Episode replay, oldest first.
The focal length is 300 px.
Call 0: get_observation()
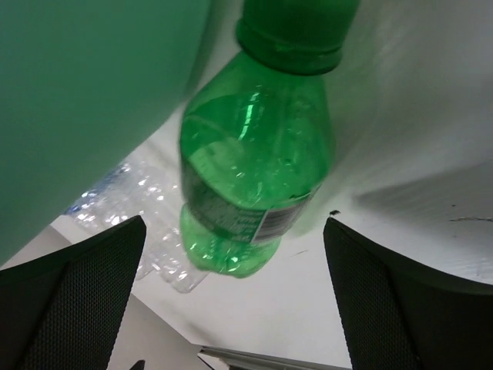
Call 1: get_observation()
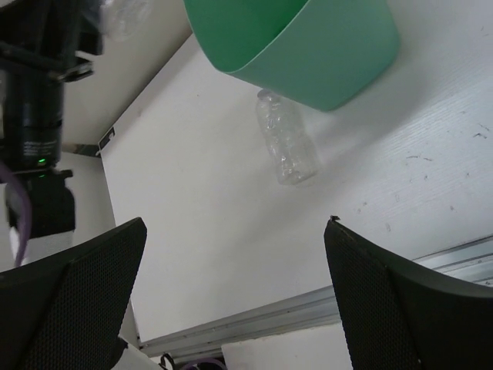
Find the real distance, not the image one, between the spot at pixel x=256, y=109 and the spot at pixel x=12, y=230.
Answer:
Approximately 478 mm.
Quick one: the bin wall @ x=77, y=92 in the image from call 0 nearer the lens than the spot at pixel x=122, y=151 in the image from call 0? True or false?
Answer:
true
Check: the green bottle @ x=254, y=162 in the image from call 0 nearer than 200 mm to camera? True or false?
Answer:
true
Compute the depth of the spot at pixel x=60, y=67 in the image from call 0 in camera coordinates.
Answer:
It's roughly 75 mm from the lens.
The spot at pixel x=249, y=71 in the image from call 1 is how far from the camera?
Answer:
I'd estimate 351 mm.
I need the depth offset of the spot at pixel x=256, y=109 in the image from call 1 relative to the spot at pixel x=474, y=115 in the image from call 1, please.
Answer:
The spot at pixel x=256, y=109 in the image from call 1 is farther by 242 mm.
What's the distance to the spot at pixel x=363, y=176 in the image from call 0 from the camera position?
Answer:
Its depth is about 145 mm.
